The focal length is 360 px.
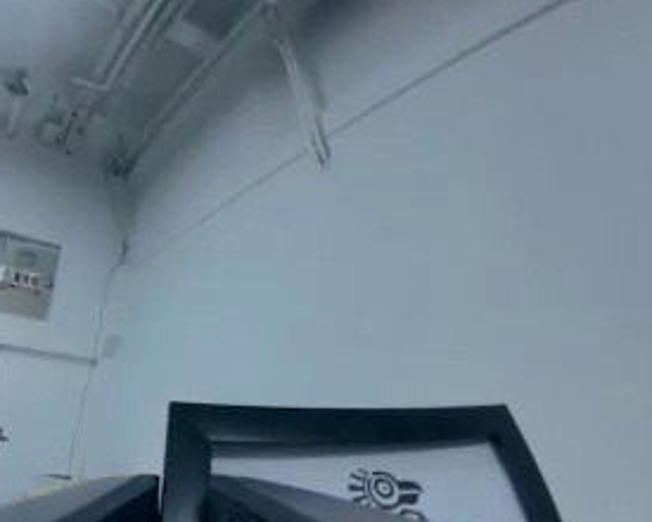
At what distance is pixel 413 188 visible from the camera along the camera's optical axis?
3.271 feet

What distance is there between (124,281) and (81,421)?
95.7 centimetres

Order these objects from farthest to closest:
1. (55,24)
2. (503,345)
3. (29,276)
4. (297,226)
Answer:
1. (29,276)
2. (55,24)
3. (297,226)
4. (503,345)

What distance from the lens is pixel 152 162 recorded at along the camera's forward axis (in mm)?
2198

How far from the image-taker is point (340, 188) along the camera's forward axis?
1154mm

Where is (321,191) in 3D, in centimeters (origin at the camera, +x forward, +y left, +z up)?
(120.3, 1.1, 22.6)

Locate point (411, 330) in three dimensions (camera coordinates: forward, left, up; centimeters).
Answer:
(89.4, -20.8, -16.2)

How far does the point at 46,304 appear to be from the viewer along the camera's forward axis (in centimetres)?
170.0

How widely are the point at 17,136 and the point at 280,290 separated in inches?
86.41

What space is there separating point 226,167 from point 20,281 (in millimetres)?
1440

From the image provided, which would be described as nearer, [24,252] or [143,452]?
[143,452]

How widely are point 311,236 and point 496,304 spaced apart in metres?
0.581

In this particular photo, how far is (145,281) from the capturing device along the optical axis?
184.7cm

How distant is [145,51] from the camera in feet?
5.447

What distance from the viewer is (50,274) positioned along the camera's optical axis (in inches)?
69.85

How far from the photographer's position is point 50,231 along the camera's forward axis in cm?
184.0

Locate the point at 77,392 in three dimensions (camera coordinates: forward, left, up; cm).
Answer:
(171.3, 146.7, -80.9)

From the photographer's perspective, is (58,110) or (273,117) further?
(58,110)

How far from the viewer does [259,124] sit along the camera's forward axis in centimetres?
151.8

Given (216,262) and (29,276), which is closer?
(216,262)

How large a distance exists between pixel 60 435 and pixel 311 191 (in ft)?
6.430

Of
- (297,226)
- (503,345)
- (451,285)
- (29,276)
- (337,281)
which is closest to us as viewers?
(503,345)

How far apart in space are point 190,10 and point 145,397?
2.087 metres
